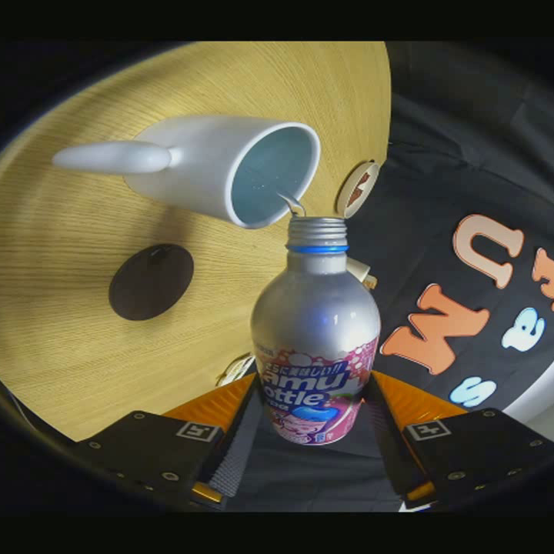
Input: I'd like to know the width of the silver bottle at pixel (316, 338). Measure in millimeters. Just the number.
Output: 59
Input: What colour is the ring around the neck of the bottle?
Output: The ring around the bottle's neck is blue.
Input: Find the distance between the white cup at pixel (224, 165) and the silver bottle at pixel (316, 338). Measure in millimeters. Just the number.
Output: 88
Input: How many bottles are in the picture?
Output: Just one.
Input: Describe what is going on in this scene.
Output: A gripper is holding a metal bottle with a colourful label, and its open neck is at the rim of a tilted white cup. Behind them is a light wooden surface with a dark round item on it. To the right, large letters lie on a dark cloth.
